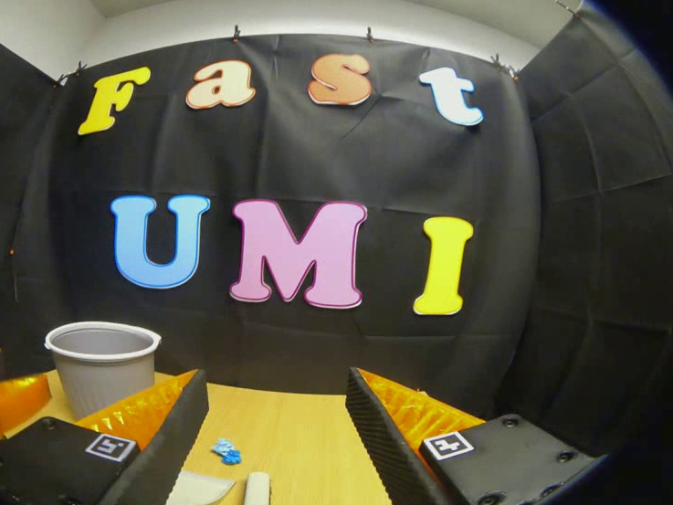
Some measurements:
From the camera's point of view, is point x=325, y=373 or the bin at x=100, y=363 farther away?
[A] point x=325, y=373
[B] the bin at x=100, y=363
A
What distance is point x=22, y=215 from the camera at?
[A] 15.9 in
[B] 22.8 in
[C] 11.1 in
B
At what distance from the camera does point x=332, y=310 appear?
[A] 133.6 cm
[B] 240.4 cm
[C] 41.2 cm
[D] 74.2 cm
D
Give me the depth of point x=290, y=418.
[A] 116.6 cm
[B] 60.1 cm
B
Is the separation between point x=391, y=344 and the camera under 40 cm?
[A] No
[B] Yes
A
